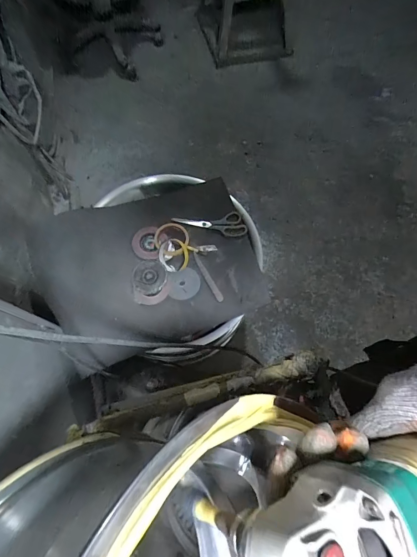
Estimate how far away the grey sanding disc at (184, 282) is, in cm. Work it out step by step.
Opposite edges: (185, 268), (185, 300)
Actual size ≈ 8.0 cm
Size in the image = 300 - 268 = 32 px
Focal length ≈ 320 px
Depth = focal length * actual size / size in the image = 320 * 8.0 / 32 = 80.0 cm
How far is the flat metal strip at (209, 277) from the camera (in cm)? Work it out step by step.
Opposite edges: (193, 252), (222, 301)
Actual size ≈ 14.4 cm
Size in the image = sqrt((222 - 193)^2 + (301 - 252)^2) = 57 px
Depth = focal length * actual size / size in the image = 320 * 14.4 / 57 = 80.8 cm
